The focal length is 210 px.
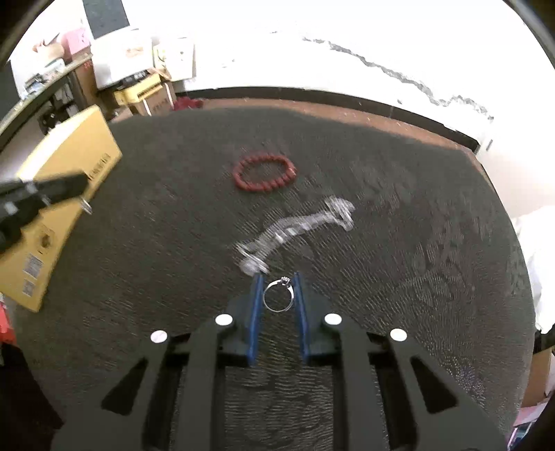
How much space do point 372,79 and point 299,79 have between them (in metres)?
0.489

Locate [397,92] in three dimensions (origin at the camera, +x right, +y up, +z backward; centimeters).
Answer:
(78.8, 90.4, -104.2)

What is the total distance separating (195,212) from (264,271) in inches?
3.87

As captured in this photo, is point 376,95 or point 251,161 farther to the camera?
point 376,95

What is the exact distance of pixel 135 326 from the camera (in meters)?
0.140

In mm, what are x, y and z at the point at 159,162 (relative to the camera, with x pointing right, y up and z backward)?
(-173, 94, -262)

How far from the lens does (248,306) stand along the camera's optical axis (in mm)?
87

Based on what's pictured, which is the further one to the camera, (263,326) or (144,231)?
(144,231)

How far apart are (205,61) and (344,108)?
42.82 inches

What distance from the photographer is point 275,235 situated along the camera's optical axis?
190 mm

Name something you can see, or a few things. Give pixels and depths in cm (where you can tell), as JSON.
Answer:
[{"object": "pendant", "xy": [295, 229], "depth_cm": 19.3}, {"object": "small stone", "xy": [284, 279]}, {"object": "red bead bracelet", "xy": [265, 173]}, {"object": "yellow box", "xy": [69, 163]}]

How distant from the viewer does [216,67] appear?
3.882 feet

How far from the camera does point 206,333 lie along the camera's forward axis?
68mm

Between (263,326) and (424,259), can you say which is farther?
(424,259)

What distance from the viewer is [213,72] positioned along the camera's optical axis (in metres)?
1.222

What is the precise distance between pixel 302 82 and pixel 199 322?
1507 mm

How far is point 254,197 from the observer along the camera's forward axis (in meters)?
0.216

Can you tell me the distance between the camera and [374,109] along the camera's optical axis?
1.199 meters
